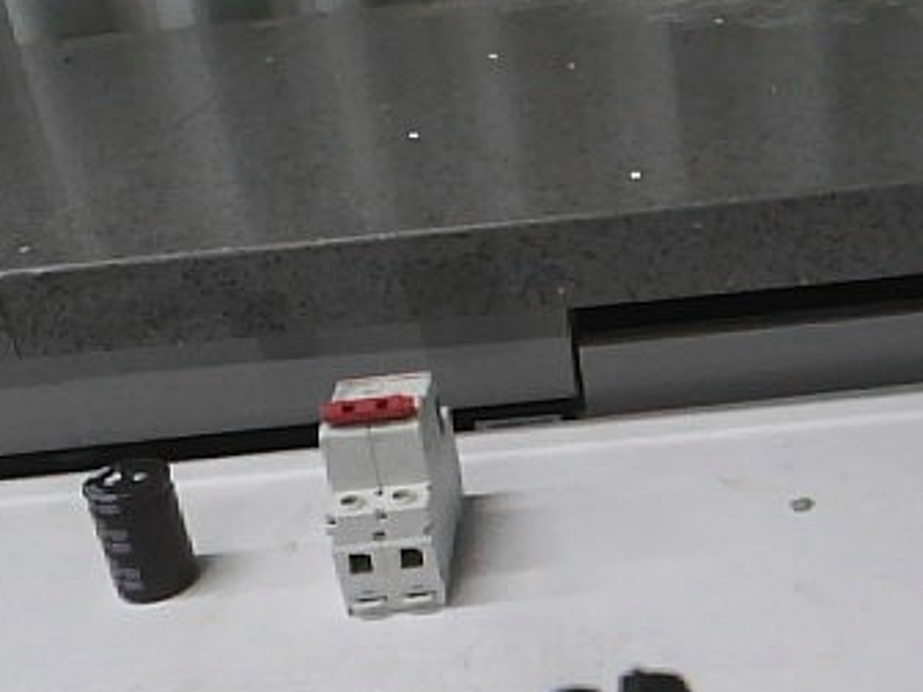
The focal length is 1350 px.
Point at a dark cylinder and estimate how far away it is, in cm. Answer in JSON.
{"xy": [133, 501], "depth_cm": 47.8}
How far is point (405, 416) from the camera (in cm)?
45.8
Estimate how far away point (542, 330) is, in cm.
57.1
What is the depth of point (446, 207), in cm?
56.1
